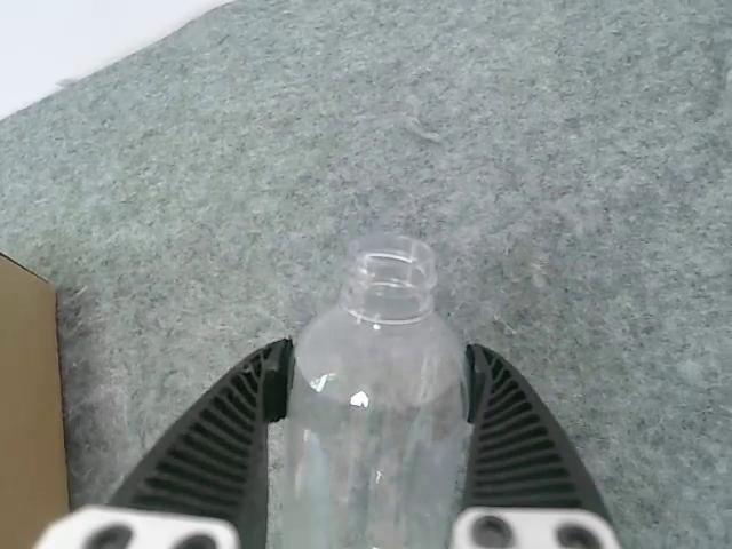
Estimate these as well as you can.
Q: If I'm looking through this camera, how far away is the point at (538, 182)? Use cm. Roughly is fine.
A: ~25 centimetres
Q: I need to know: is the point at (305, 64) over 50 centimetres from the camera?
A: nope
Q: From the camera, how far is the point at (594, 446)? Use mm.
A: ~195 millimetres
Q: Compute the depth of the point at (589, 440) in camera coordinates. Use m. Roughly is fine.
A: ~0.20 metres
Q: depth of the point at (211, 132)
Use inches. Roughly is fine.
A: ~13 inches
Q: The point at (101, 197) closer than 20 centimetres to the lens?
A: nope
